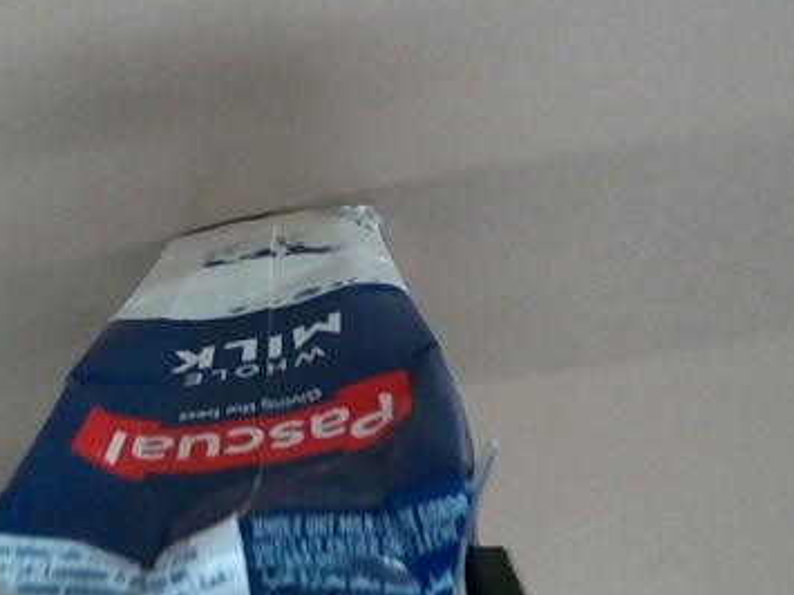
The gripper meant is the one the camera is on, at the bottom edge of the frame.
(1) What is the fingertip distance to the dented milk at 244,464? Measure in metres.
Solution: 0.032 m away.
